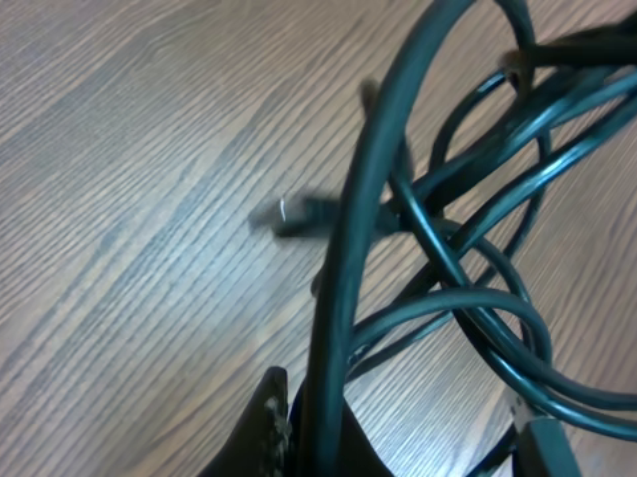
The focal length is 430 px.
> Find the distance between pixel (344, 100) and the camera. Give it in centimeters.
Roughly 34.8 cm
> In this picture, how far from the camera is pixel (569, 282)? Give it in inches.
Roughly 14.2 in
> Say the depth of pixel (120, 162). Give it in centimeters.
Roughly 30.0 cm
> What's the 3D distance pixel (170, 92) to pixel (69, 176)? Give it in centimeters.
Roughly 9.4 cm
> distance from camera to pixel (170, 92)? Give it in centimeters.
Roughly 31.8 cm
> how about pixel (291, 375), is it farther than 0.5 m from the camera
No
